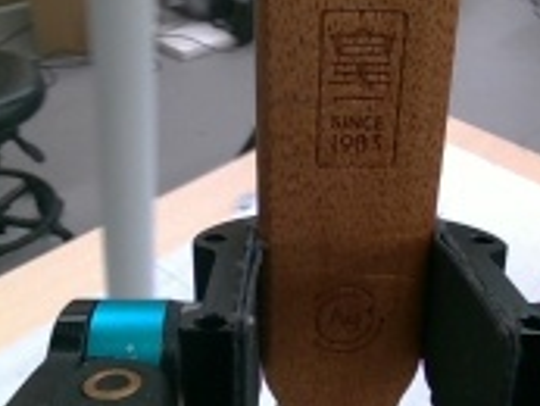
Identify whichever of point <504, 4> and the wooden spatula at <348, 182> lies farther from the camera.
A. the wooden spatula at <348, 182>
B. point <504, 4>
B. point <504, 4>
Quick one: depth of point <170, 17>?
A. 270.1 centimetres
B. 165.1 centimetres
A. 270.1 centimetres
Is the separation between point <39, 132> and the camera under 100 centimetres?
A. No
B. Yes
A. No
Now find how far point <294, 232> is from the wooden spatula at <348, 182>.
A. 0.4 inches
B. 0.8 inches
A. 0.4 inches
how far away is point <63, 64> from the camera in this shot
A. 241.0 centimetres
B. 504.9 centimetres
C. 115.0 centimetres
A. 241.0 centimetres
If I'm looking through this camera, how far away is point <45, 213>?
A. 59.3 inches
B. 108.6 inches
A. 59.3 inches
